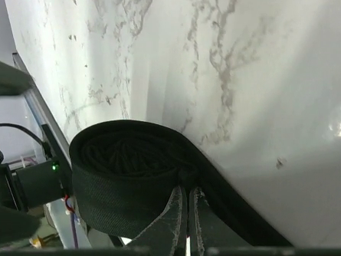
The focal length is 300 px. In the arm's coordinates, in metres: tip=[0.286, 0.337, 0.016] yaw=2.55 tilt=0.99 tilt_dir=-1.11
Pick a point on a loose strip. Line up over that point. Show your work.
Loose strip: pixel (245, 213)
Where the gripper would land: (190, 193)
Gap right in the picture ≈ 0.032 m
Gap up in the picture ≈ 0.005 m, after correcting for the viewing angle (in raw pixels, the point is below the landing spot)
Picture right, in the arm's axes = (cos(yaw), sin(yaw)) = (cos(2.55), sin(2.55)) = (-0.830, 0.558)
Picture up, in the arm's axes = (-sin(yaw), cos(yaw)) = (-0.558, -0.830)
Move = gap right × picture right + gap up × picture up = 0.032 × (-0.830, 0.558) + 0.005 × (-0.558, -0.830) = (-0.029, 0.014) m
Target = tip + move = (0.286, 0.337) + (-0.029, 0.014) = (0.257, 0.351) m
Length of the move = √((-0.029)² + 0.014²) = 0.032 m
Lined up before the move (within 0.02 m)? 0.032 ≥ 0.02, so no
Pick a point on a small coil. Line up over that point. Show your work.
Small coil: pixel (123, 170)
Where the gripper would land: (190, 193)
Gap right in the picture ≈ -0.019 m
Gap up in the picture ≈ 0.015 m
Picture right, in the arm's axes = (cos(yaw), sin(yaw)) = (cos(2.55), sin(2.55)) = (-0.830, 0.558)
Picture up, in the arm's axes = (-sin(yaw), cos(yaw)) = (-0.558, -0.830)
Move = gap right × picture right + gap up × picture up = -0.019 × (-0.830, 0.558) + 0.015 × (-0.558, -0.830) = (0.007, -0.023) m
Target = tip + move = (0.286, 0.337) + (0.007, -0.023) = (0.293, 0.314) m
Length of the move = √(0.007² + (-0.023)²) = 0.024 m
Lined up before the move (within 0.02 m)? 0.024 ≥ 0.02, so no
